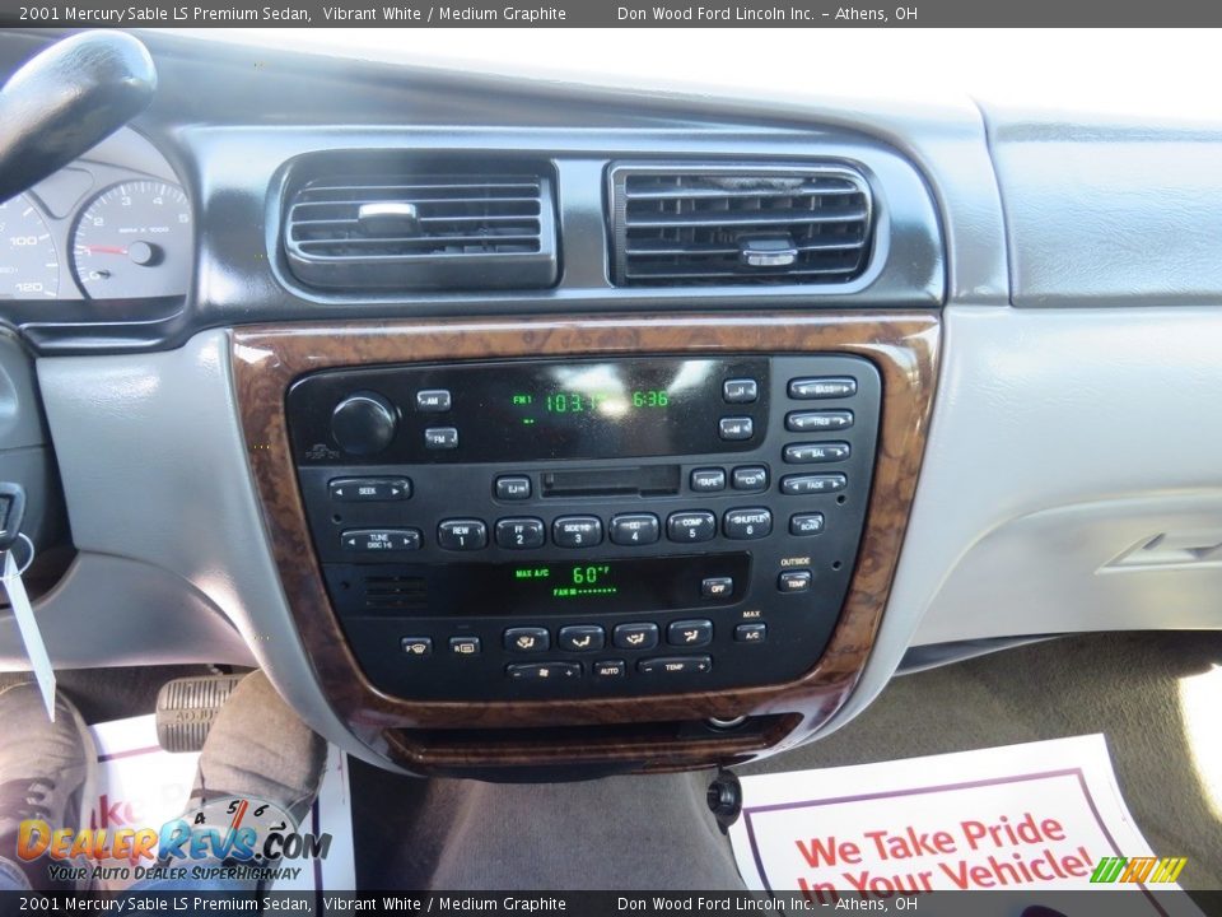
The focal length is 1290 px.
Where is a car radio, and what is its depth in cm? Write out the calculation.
Pixel: (588, 517)
Endpoints: (313, 527), (863, 512)
Apparent size = √((863 - 313)² + (527 - 512)²) = 550 px
True size ≈ 27.8 cm
Distance = focal length × true size / apparent size = 1290 × 27.8 / 550 = 65.2 cm
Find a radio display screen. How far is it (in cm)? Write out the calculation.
Pixel: (549, 410)
Endpoints: (293, 414), (766, 403)
Apparent size = √((766 - 293)² + (414 - 403)²) = 473 px
True size ≈ 23.2 cm
Distance = focal length × true size / apparent size = 1290 × 23.2 / 473 = 63.3 cm
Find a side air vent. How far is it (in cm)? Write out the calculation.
Pixel: (424, 231)
Endpoints: (284, 231), (554, 231)
Apparent size = 554 - 284 = 270 px
True size ≈ 12.7 cm
Distance = focal length × true size / apparent size = 1290 × 12.7 / 270 = 60.7 cm
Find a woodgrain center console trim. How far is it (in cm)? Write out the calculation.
Pixel: (588, 336)
Endpoints: (273, 545), (909, 510)
Apparent size = √((909 - 273)² + (545 - 510)²) = 637 px
True size ≈ 32.8 cm
Distance = focal length × true size / apparent size = 1290 × 32.8 / 637 = 66.4 cm
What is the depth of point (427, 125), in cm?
61.4
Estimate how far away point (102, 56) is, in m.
0.52
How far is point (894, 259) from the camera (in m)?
0.63
